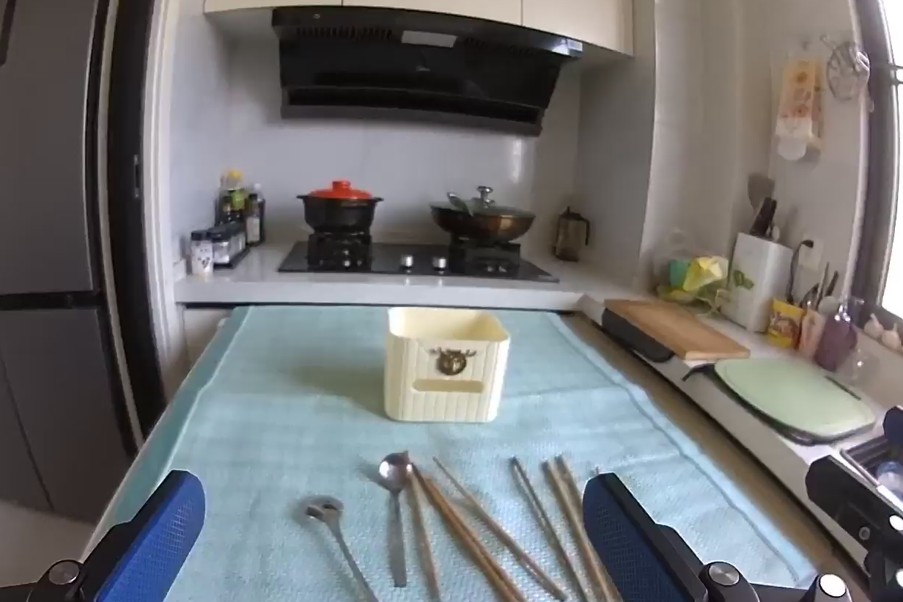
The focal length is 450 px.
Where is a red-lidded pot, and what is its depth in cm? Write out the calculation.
Pixel: (339, 207)
Endpoints: (304, 206), (374, 206)
Apparent size = 374 - 304 = 70 px
Actual size ~ 20.1 cm
Depth = focal length * actual size / apparent size = 450 * 20.1 / 70 = 129.2 cm
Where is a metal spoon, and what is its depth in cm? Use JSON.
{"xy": [322, 508], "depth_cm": 45.6}
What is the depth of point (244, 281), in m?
1.035
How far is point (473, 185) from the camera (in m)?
1.549
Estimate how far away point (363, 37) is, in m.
1.110
